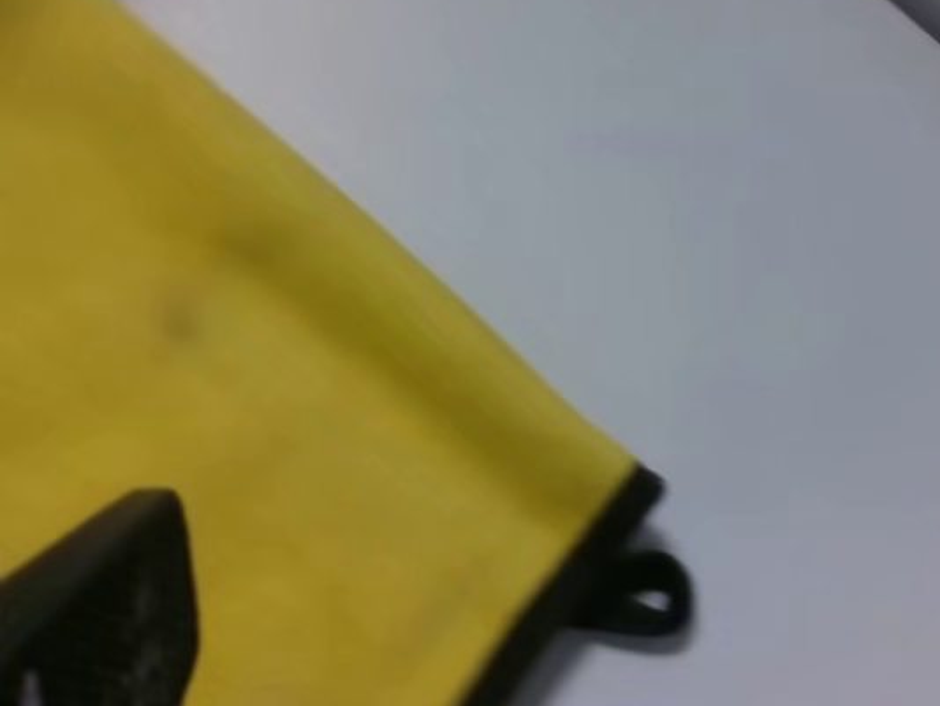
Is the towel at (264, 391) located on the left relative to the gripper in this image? Yep.
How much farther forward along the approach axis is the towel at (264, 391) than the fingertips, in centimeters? 12.4
